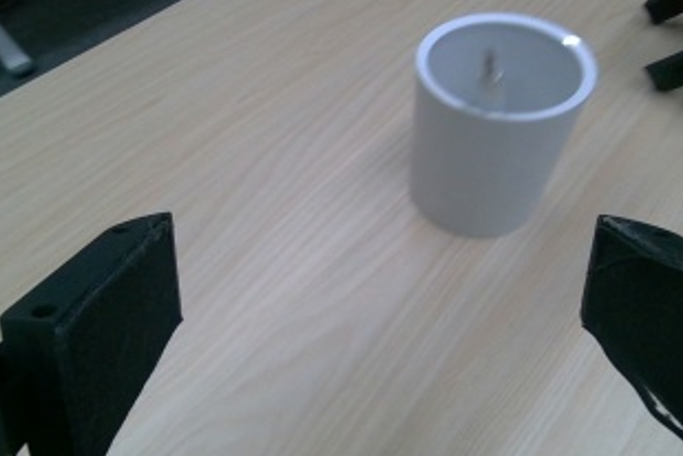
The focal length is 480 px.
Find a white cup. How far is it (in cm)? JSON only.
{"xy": [498, 122], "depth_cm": 21.6}
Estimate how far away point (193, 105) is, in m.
0.382
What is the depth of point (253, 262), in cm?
28.8
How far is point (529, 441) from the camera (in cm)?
22.1
